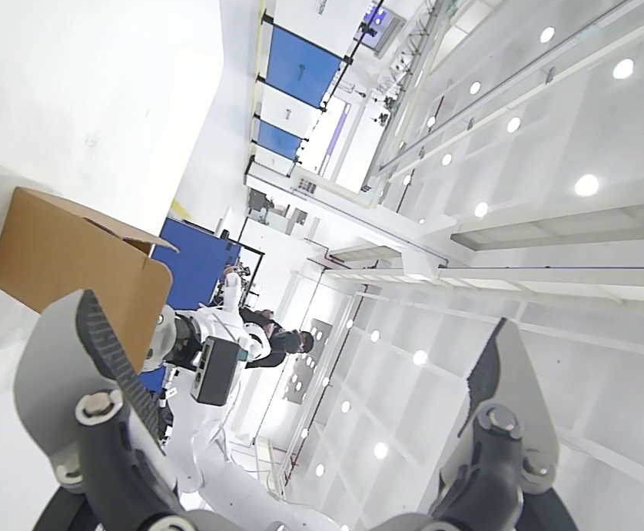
Operator: farther from camera: the surface at (273, 468) or the surface at (605, 451)? Reply in plain English.
Robot: Between the surface at (273, 468) and the surface at (605, 451), the object deeper in the scene is the surface at (273, 468).
Operator: The surface at (26, 209) or the surface at (556, 374), farther from camera? Reply in plain English.
Robot: In this photo, of the surface at (26, 209) and the surface at (556, 374), the more distant one is the surface at (556, 374).
Operator: Depth check: is the surface at (439, 364) in front of the surface at (193, 257) from the camera's point of view?
Robot: no
Operator: What is the distance between the camera and the surface at (589, 360)? Reply in plain English.
Robot: In camera coordinates, the surface at (589, 360) has a depth of 23.9 feet.
